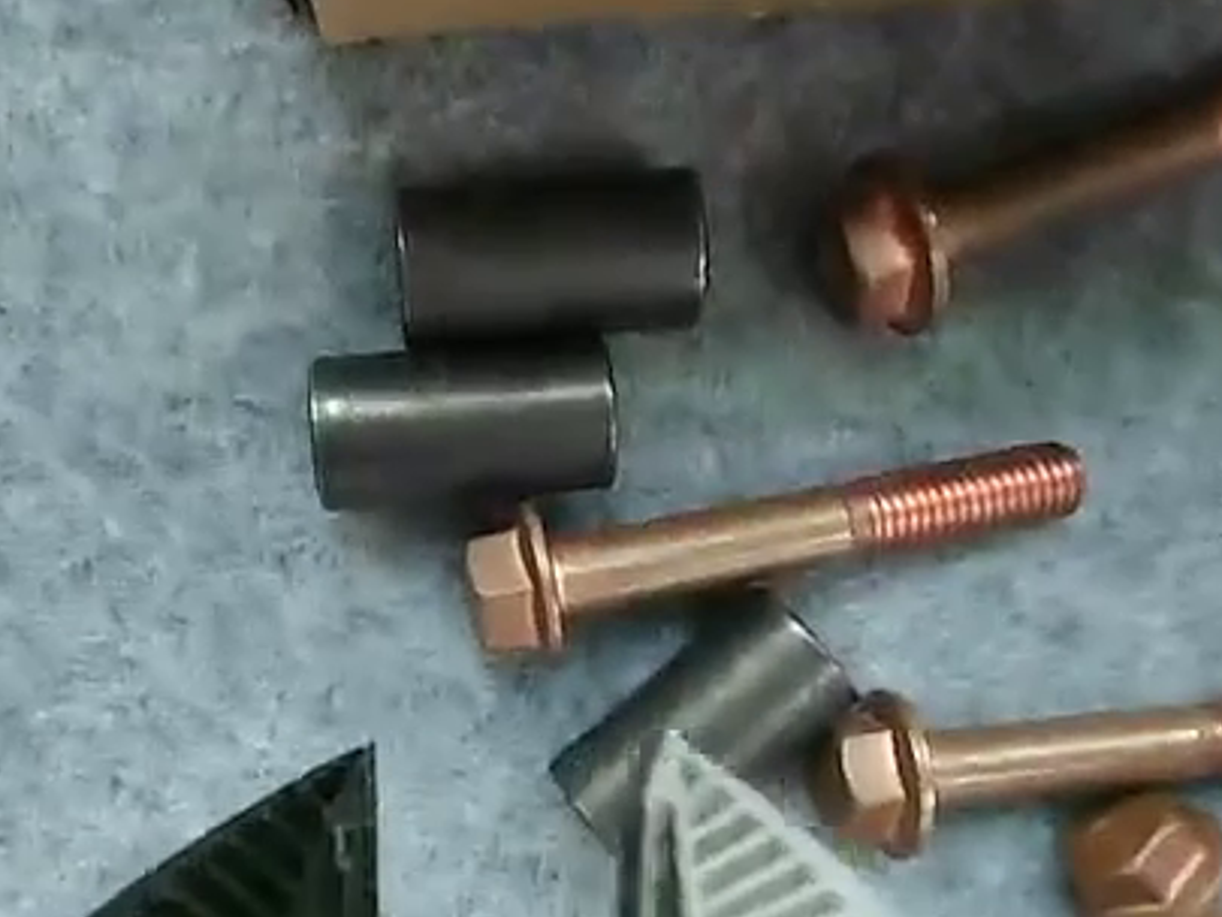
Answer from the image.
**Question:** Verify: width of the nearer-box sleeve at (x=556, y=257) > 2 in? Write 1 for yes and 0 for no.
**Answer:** 0

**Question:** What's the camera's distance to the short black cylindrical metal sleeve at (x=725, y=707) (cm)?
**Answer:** ~15.1 cm

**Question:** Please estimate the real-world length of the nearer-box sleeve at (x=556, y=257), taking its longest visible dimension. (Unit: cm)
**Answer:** ~3.2 cm

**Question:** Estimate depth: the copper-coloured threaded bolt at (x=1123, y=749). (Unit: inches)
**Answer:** ~6.3 in

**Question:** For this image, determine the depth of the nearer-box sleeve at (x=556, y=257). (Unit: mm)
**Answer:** ~143 mm

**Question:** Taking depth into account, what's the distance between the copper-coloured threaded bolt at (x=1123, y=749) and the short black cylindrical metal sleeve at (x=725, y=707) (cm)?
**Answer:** ~4.9 cm

